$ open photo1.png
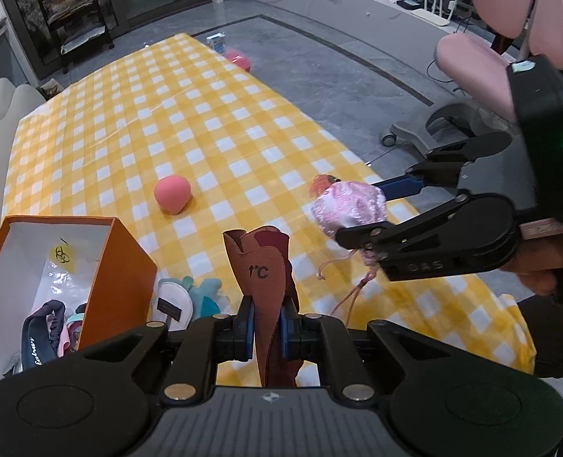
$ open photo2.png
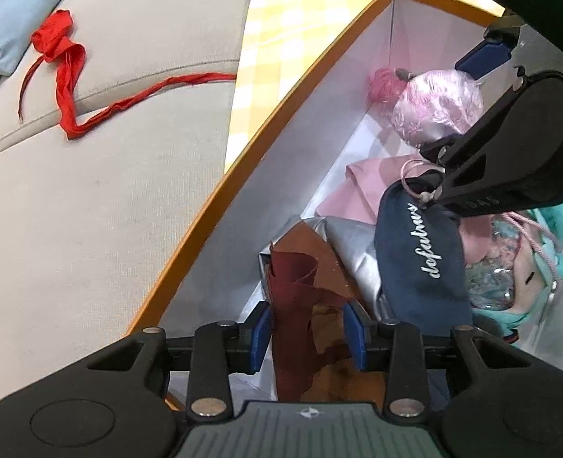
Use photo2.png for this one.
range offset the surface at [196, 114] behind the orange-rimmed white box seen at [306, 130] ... 0.140 meters
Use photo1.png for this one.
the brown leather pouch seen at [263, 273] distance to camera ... 0.145 meters
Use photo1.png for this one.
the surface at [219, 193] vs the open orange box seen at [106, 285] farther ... the surface at [219, 193]
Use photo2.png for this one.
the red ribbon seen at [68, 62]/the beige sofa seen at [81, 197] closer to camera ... the beige sofa
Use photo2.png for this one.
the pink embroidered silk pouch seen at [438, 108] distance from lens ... 0.177 meters
